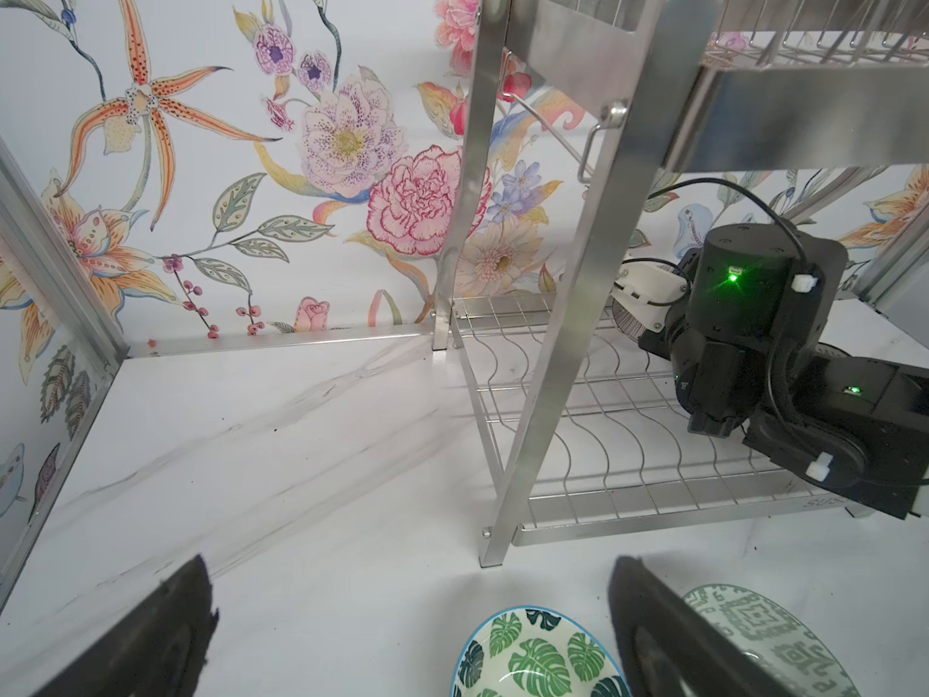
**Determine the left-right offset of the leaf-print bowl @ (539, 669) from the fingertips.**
It's 3.9 in to the right.

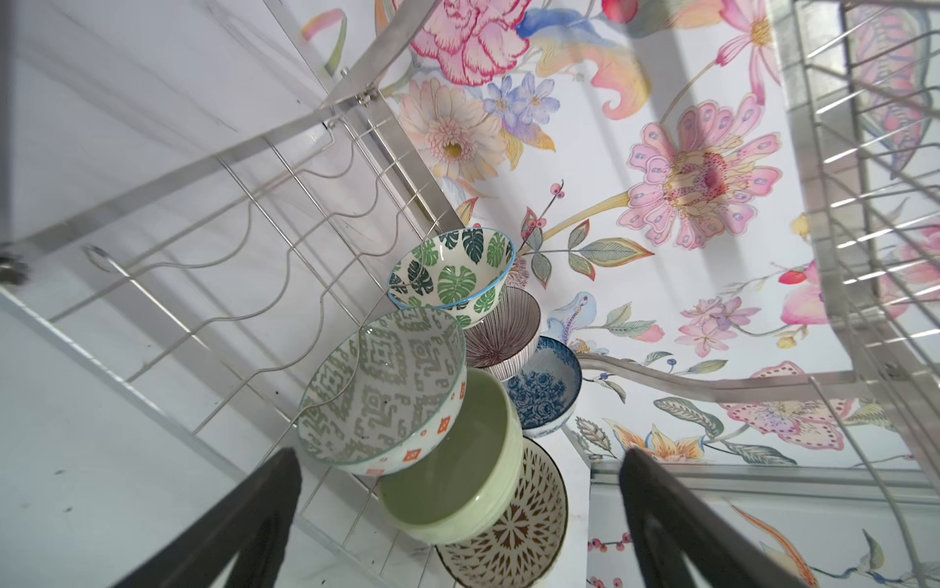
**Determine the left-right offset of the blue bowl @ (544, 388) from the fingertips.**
It's 4.2 in to the right.

